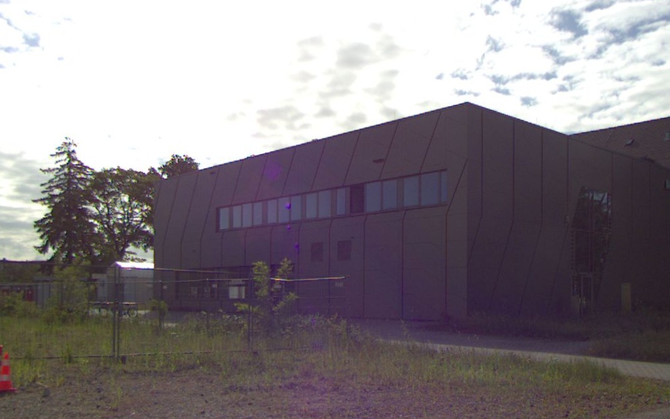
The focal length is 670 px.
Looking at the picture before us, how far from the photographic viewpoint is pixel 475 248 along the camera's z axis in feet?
106

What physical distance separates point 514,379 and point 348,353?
15.0ft

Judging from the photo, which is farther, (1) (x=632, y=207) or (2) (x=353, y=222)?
(1) (x=632, y=207)

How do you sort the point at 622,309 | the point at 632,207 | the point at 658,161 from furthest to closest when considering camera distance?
1. the point at 658,161
2. the point at 632,207
3. the point at 622,309

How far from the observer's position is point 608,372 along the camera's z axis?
41.8ft

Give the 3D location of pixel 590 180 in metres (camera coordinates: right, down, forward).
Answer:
(15.02, -1.58, 40.74)

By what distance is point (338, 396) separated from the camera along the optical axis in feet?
30.0

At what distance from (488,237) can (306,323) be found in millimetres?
17656

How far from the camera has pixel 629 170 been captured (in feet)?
147

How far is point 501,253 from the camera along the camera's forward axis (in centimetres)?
3387

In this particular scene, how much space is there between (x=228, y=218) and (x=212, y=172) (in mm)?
3446

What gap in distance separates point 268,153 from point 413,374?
3197 cm

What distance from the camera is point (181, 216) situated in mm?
50096

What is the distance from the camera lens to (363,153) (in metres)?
36.6

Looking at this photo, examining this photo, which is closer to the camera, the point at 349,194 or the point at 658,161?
the point at 349,194

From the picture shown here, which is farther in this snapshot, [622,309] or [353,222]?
[353,222]

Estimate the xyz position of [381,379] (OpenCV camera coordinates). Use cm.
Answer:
(78, 275, 1119)

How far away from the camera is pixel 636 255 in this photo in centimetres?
4506

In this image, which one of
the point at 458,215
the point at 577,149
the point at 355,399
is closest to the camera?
the point at 355,399

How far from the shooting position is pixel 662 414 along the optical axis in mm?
8286

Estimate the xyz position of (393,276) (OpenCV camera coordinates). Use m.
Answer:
(2.97, 3.30, 34.26)

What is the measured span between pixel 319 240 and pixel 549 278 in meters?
12.9

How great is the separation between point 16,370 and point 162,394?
2918 mm
